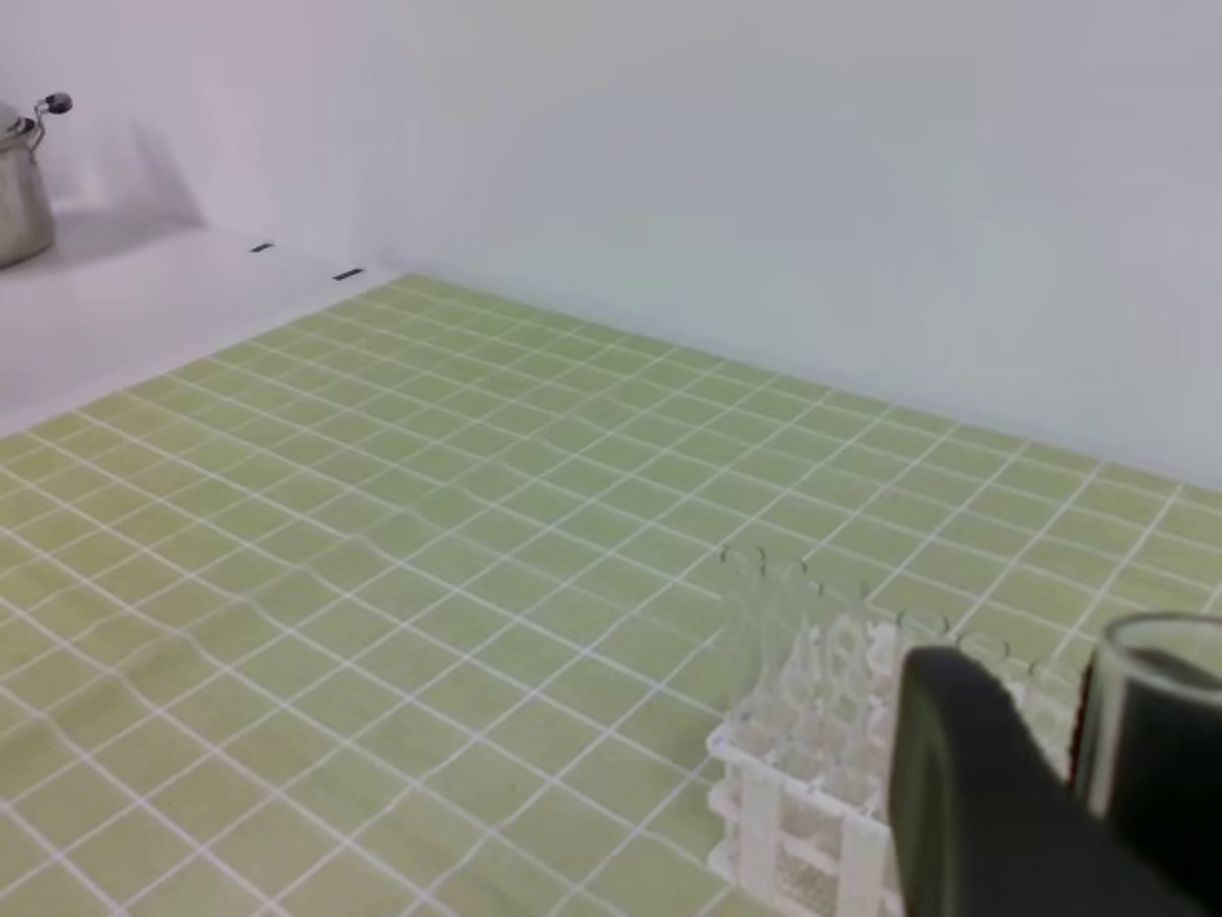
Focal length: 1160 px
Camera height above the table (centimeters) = 36.2
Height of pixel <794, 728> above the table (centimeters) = 6.0
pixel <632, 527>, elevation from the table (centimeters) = 0.0
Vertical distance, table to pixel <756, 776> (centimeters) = 6.0
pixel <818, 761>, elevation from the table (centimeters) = 6.2
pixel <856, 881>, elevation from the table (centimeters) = 3.4
